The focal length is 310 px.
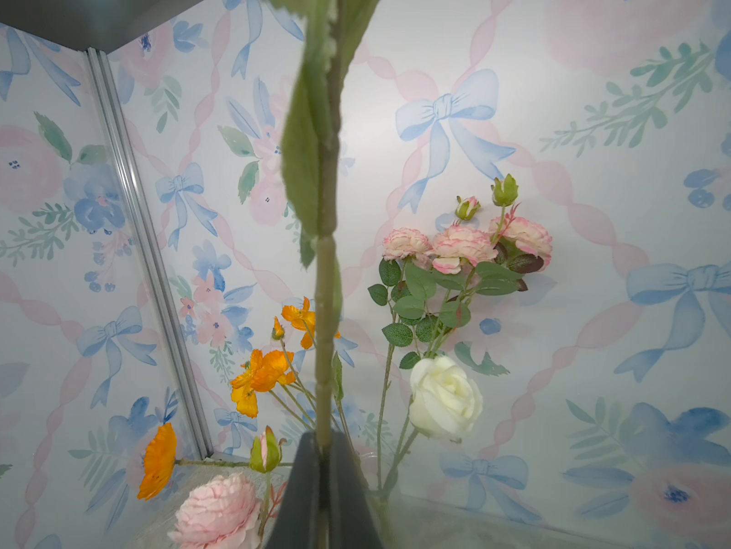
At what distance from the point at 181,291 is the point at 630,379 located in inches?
33.86

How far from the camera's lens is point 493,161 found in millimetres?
478

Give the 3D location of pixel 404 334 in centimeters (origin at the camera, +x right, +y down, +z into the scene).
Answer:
(4.8, 7.6, 42.6)

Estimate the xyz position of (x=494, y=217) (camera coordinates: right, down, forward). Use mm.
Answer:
(189, -80, 495)

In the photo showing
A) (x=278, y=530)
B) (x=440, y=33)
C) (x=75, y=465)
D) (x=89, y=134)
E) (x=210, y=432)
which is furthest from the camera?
(x=210, y=432)

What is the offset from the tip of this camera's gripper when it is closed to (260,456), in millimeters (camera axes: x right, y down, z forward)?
(-77, 96, 160)

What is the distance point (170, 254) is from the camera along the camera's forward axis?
686 mm

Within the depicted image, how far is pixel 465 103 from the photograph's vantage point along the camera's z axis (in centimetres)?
46.9

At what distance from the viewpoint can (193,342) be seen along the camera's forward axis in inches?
28.89

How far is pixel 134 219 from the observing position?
65.1cm

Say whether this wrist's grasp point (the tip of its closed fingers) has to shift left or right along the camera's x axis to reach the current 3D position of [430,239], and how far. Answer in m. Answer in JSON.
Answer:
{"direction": "right", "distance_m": 0.117}

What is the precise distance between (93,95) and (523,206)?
86.8 centimetres

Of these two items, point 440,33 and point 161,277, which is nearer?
point 440,33

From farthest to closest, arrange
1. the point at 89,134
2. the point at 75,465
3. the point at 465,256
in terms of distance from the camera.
the point at 89,134 → the point at 75,465 → the point at 465,256

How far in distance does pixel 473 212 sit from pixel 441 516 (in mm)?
513

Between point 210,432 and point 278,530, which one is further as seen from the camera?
point 210,432

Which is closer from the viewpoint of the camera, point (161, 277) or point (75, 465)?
point (75, 465)

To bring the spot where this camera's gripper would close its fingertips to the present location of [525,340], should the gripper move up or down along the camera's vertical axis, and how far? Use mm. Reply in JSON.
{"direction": "down", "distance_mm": 47}

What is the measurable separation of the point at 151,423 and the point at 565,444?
84.8 centimetres

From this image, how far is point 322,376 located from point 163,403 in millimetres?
850

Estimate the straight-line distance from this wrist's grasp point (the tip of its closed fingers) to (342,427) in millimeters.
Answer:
603

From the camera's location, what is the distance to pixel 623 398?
0.51m

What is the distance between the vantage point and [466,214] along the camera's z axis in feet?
1.62

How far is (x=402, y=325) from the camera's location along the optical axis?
42.6 cm

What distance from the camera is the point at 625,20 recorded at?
0.41m

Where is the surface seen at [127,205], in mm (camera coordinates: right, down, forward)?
(-553, -151, 644)

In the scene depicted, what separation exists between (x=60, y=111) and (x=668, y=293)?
1.05m
